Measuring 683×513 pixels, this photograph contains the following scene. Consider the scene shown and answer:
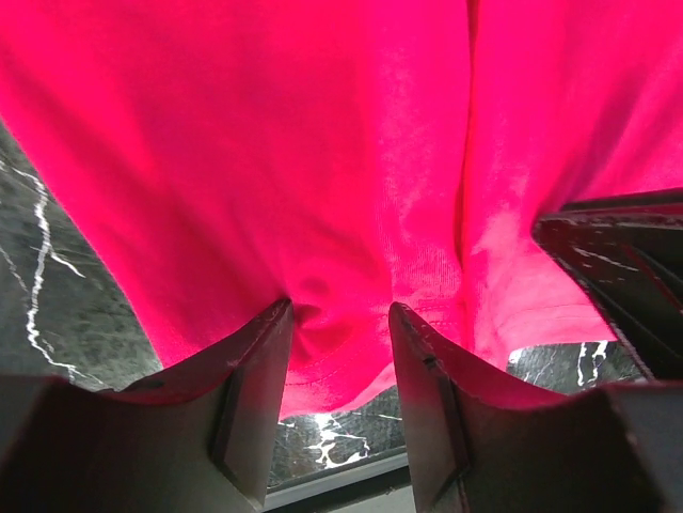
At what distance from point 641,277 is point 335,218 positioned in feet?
0.306

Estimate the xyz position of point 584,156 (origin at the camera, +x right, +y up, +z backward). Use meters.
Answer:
(0.086, 0.037, -0.147)

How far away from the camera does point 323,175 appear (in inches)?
4.86

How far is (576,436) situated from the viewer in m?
0.041

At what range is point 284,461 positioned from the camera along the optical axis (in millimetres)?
204

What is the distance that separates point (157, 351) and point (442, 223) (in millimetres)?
106

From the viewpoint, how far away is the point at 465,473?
0.217 feet

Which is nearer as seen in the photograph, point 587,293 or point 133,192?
point 133,192

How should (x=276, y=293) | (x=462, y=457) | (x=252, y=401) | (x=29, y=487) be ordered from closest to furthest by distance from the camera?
(x=29, y=487) → (x=462, y=457) → (x=252, y=401) → (x=276, y=293)

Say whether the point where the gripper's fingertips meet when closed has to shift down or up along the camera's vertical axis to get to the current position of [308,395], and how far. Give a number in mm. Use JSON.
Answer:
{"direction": "down", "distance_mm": 36}

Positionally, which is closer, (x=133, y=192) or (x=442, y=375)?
(x=442, y=375)

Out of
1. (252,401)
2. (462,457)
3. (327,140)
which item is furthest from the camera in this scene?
(327,140)

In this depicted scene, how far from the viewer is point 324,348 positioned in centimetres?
15.7

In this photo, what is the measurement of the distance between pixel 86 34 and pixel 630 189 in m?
0.183

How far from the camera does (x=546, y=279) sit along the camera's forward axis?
0.172 meters

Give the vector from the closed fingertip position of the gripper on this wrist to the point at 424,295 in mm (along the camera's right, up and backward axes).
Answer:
(32, 6, -5)

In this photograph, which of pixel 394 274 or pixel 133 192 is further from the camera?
pixel 394 274

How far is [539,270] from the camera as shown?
0.168 meters

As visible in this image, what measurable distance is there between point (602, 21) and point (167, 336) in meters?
0.167

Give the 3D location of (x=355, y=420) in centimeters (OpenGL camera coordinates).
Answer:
(0.6, -7.8, -20.2)

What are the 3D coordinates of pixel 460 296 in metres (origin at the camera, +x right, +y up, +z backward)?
(0.045, -0.014, -0.159)

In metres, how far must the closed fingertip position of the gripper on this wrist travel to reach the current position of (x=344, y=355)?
0.021

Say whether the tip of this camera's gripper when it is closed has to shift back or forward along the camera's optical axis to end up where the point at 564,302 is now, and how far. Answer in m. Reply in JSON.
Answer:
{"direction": "forward", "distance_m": 0.032}

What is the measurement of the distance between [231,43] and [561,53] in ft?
0.316

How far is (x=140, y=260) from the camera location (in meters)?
0.123

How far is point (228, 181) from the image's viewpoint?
118 mm

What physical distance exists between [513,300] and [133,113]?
0.506 ft
